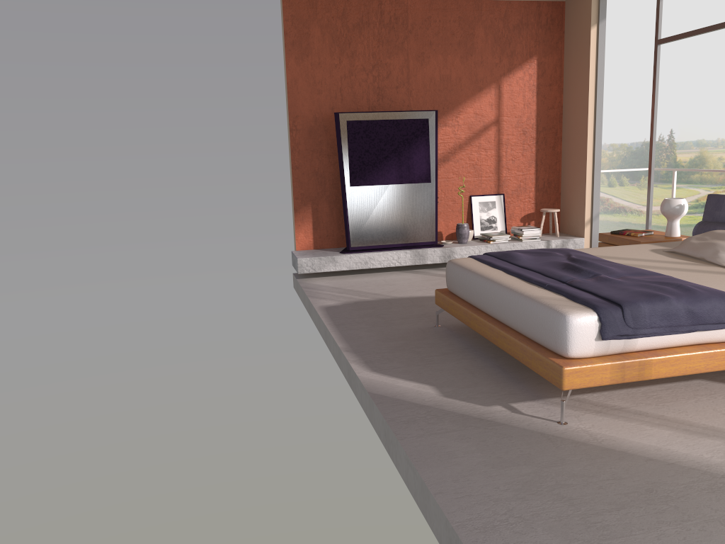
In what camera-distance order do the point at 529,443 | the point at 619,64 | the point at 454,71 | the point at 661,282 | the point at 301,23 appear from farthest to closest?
the point at 619,64, the point at 454,71, the point at 301,23, the point at 661,282, the point at 529,443

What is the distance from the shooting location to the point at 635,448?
2956 millimetres

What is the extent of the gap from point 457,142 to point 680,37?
2621 mm

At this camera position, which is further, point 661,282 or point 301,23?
point 301,23

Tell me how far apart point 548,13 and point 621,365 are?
5.86 meters

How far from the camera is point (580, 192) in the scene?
304 inches

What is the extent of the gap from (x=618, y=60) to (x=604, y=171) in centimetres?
1714

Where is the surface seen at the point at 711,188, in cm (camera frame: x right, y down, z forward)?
(1211, -288, 2175)

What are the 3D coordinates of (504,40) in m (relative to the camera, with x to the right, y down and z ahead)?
(1.73, -2.82, 7.67)

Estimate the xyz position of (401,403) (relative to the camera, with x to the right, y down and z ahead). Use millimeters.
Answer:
(220, 748, 3576)

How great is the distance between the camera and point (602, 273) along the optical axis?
13.1ft

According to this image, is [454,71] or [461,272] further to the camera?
[454,71]

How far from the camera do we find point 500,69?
7714 mm

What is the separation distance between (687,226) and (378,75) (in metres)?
18.8

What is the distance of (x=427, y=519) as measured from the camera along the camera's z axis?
271cm

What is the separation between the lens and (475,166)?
7867 mm

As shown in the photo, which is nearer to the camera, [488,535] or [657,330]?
[488,535]

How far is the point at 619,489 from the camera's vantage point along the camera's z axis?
8.55 ft

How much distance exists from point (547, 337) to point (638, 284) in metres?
0.71

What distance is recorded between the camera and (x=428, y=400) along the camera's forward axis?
3.60m

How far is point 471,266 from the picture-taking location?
456cm

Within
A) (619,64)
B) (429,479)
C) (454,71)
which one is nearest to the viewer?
(429,479)

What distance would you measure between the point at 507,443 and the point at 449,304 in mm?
1780
